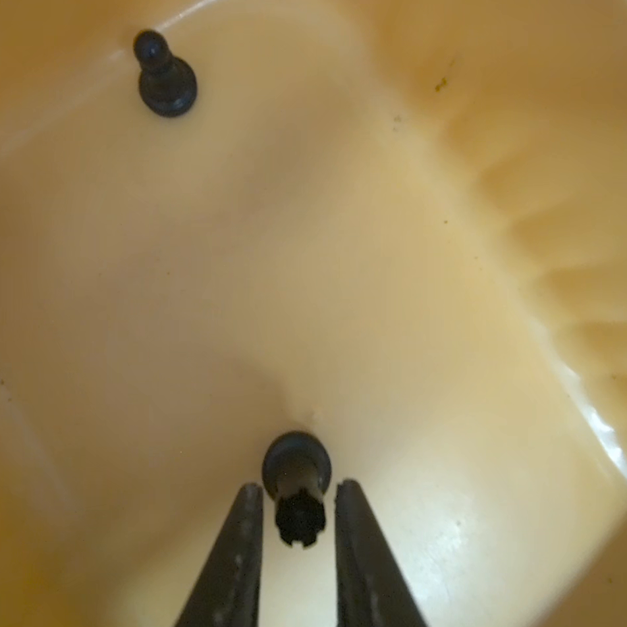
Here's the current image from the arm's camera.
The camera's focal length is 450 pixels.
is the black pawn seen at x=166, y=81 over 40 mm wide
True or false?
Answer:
false
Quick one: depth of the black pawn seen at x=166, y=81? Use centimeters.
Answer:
12 cm
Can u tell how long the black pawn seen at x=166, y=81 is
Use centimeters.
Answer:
2 cm
